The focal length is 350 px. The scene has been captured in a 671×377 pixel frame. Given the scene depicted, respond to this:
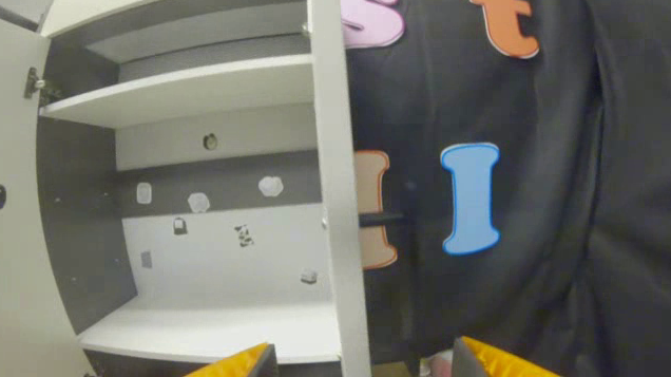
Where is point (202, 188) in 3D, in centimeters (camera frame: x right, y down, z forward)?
(-24.8, -0.3, 59.6)

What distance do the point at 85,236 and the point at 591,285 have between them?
3.598 ft

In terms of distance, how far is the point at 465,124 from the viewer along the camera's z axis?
0.64 metres

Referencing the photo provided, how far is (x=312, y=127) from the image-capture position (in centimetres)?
59.8

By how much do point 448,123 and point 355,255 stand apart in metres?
0.57

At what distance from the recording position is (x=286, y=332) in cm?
49.5

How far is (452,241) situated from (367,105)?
35.1 cm

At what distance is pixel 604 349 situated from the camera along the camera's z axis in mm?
552

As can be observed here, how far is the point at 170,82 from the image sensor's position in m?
0.38

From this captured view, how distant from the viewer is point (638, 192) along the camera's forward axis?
51.1cm

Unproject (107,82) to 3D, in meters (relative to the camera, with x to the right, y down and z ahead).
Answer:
(-0.457, -0.244, 0.534)

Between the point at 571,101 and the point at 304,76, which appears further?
the point at 571,101

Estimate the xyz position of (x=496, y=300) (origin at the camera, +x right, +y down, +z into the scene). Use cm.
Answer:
(35.7, 28.1, 65.6)

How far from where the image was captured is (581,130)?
62.6 centimetres

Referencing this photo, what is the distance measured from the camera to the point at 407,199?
0.64 metres

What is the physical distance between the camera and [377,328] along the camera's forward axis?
0.67 meters

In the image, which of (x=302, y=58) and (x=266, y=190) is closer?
(x=302, y=58)

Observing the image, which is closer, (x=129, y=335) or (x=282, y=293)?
(x=129, y=335)

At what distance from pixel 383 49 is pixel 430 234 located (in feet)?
1.43

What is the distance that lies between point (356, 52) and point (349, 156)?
22.08 inches

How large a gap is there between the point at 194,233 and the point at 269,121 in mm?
274
